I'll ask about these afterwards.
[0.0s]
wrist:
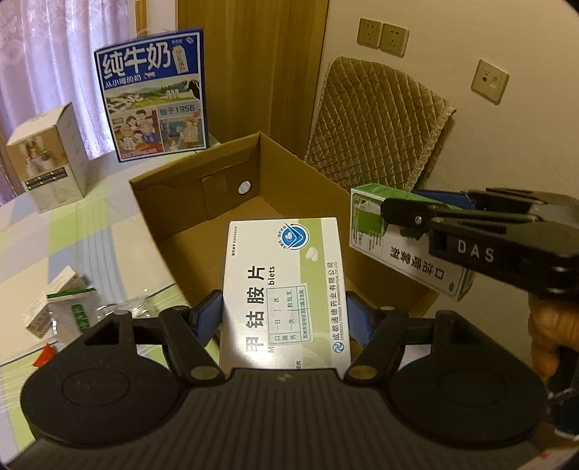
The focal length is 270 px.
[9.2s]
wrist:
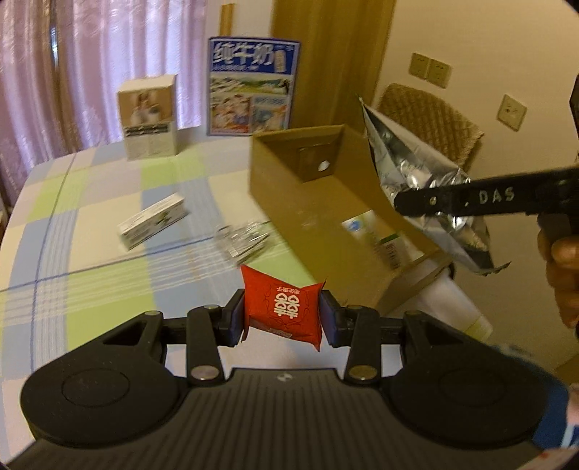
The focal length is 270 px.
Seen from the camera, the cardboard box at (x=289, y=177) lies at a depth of 35.4 centimetres.
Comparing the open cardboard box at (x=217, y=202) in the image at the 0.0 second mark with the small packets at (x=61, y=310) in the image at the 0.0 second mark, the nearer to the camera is the small packets.
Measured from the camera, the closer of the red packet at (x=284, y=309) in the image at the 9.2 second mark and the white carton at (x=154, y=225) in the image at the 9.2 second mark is the red packet.
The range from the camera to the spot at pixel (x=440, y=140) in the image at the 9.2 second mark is 73.7 centimetres.
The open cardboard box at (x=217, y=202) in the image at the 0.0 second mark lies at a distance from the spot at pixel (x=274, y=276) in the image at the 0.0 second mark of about 30.1 centimetres.
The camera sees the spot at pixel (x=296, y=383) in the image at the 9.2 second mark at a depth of 5.7 centimetres.
